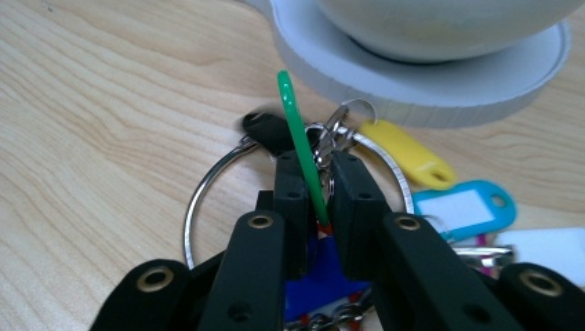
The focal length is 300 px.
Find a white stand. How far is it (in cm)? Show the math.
Pixel: (414, 88)
Opposite edges: (281, 56), (551, 79)
Span in the image = sqrt((551 - 281)**2 + (79 - 56)**2) = 271 px
True span ~ 13.5 cm
Distance from the camera = focal length * true span / span in the image = 300 * 13.5 / 271 = 14.9 cm
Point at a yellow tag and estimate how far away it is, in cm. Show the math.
Pixel: (407, 152)
Opposite edges: (363, 123), (449, 187)
Span in the image = sqrt((449 - 363)**2 + (187 - 123)**2) = 107 px
True span ~ 4.7 cm
Distance from the camera = focal length * true span / span in the image = 300 * 4.7 / 107 = 13.2 cm
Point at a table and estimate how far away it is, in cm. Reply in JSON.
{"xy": [83, 138], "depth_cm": 14.5}
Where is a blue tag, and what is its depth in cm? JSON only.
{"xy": [462, 203], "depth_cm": 11.9}
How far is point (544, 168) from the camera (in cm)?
13.4
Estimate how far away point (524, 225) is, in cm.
12.0
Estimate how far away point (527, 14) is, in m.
0.101
